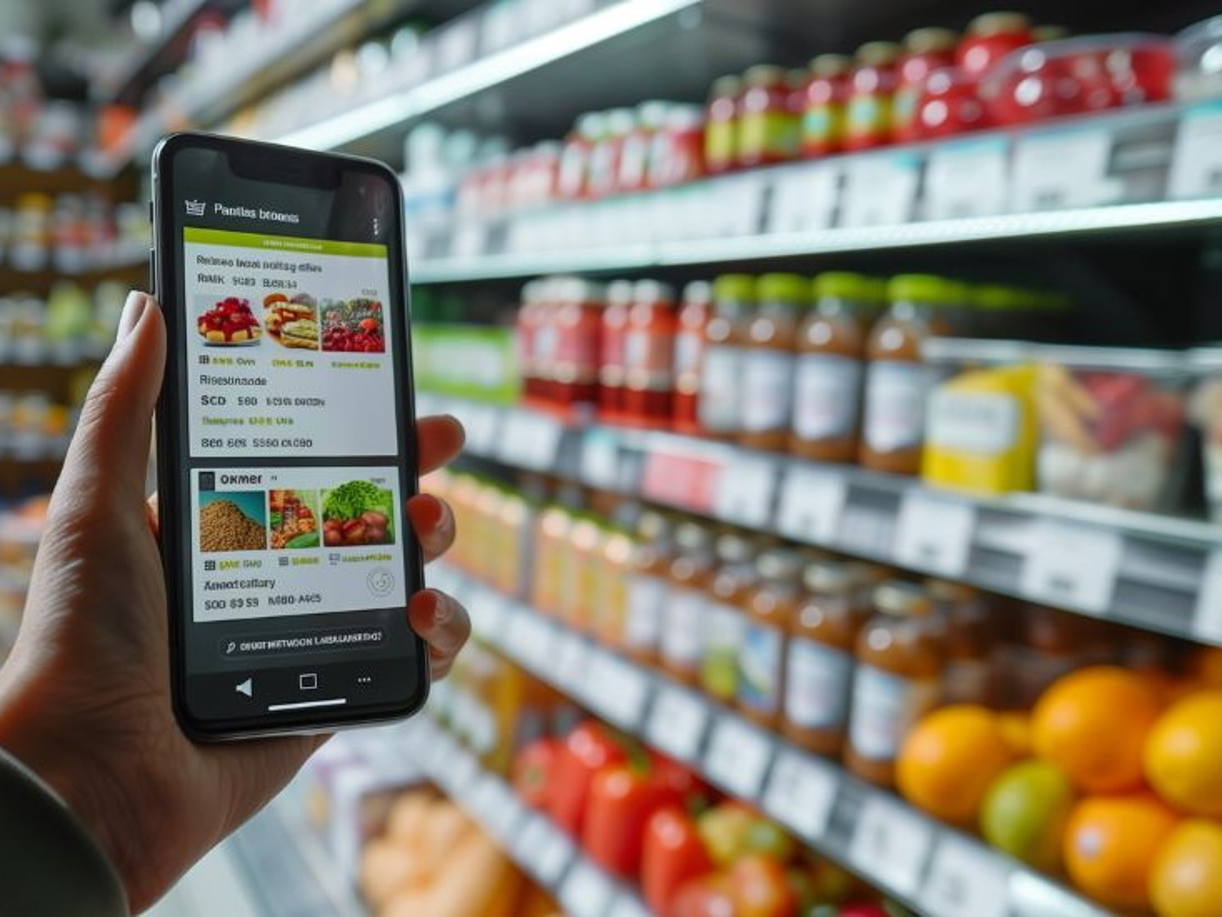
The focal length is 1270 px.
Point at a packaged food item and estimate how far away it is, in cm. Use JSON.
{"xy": [832, 367], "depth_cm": 88.8}
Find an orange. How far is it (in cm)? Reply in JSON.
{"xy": [1214, 752], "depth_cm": 67.2}
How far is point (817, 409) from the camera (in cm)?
89.6
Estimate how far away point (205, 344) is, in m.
0.666
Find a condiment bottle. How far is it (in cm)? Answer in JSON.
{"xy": [892, 679], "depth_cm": 83.8}
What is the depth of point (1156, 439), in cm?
72.3
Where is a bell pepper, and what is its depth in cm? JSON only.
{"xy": [579, 772], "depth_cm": 116.2}
